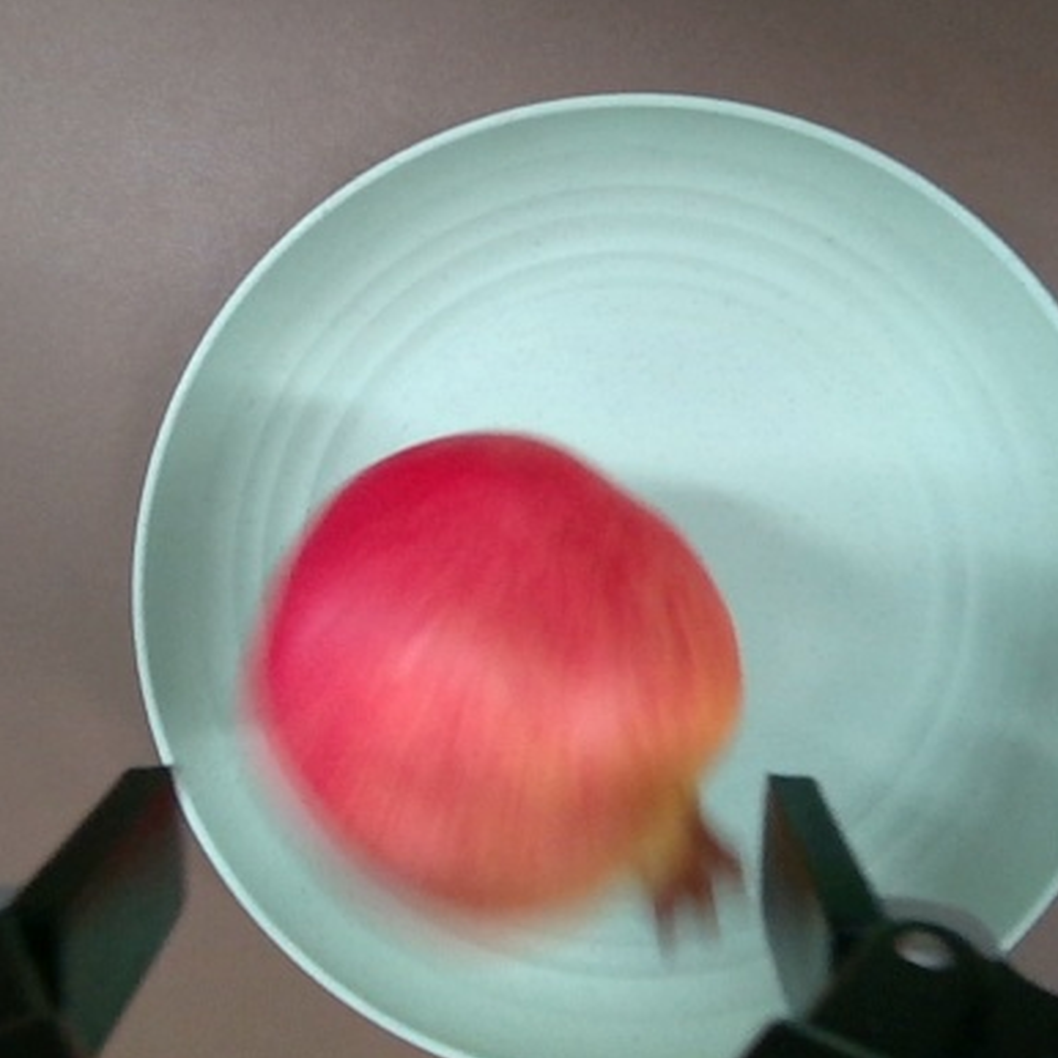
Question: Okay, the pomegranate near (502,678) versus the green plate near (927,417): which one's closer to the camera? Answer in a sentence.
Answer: Between the green plate near (927,417) and the pomegranate near (502,678), the nearer to the camera turns out to be the pomegranate.

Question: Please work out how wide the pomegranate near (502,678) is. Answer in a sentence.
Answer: The estimated width of the pomegranate near (502,678) is 9.9 cm.

